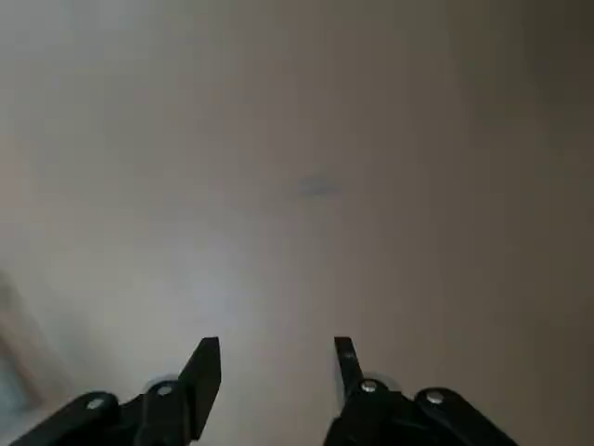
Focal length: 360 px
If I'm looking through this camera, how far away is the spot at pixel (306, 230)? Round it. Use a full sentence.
The camera depth at the spot at pixel (306, 230) is 32 centimeters.
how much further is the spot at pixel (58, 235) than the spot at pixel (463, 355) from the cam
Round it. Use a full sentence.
Along the optical axis, the spot at pixel (58, 235) is offset behind the spot at pixel (463, 355) by 6 centimeters.
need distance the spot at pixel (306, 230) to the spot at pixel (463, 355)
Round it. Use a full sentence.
The distance from the spot at pixel (306, 230) to the spot at pixel (463, 355) is 18 centimeters.
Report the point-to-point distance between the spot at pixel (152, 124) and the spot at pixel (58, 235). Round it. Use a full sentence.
The Euclidean distance from the spot at pixel (152, 124) to the spot at pixel (58, 235) measures 17 centimeters.
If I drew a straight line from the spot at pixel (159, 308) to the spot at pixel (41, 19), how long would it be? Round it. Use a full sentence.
The segment joining the spot at pixel (159, 308) and the spot at pixel (41, 19) has a length of 29 centimeters.
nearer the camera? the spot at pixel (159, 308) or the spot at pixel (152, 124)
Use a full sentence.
Between the spot at pixel (159, 308) and the spot at pixel (152, 124), the one that comes first in depth is the spot at pixel (152, 124).
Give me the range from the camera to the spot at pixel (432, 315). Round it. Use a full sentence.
The distance between the camera and the spot at pixel (432, 315) comes out to 32 centimeters.
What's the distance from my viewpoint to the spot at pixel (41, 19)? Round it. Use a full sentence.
The z-distance from the camera to the spot at pixel (41, 19) is 31 centimeters.
